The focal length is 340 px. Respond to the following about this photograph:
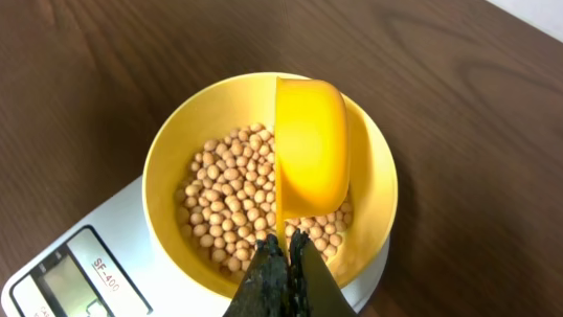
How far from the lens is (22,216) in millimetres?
226

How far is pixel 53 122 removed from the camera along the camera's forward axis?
0.259 meters

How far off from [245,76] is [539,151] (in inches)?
9.91

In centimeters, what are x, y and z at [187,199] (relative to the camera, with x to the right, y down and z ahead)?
(-4.8, 2.1, 17.6)

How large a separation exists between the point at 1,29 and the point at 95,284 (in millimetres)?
262

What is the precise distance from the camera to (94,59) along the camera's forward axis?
28.9 cm

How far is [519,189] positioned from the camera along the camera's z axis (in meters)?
0.258

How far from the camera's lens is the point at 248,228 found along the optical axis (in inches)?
6.96

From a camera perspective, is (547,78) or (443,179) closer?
(443,179)

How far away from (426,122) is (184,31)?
0.752 feet

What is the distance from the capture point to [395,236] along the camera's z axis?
0.773ft

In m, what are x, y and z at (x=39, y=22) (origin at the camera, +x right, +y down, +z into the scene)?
(-0.224, -0.126, 0.304)

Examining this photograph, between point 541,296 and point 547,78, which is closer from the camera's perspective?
point 541,296

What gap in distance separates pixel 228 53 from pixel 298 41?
66mm

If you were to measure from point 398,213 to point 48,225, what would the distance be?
0.785ft

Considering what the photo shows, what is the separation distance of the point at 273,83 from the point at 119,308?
14.9cm

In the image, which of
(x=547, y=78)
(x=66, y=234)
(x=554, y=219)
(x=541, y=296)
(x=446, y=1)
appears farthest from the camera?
(x=446, y=1)

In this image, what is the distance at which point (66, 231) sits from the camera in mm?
223

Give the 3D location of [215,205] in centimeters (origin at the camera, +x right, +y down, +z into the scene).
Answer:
(-3.5, 2.5, 17.8)

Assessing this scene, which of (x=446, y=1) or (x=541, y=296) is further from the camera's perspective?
(x=446, y=1)

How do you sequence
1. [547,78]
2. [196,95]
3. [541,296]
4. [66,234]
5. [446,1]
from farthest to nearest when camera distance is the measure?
[446,1]
[547,78]
[541,296]
[66,234]
[196,95]

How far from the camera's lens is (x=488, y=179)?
26.1 centimetres

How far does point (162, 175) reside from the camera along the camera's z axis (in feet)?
0.549
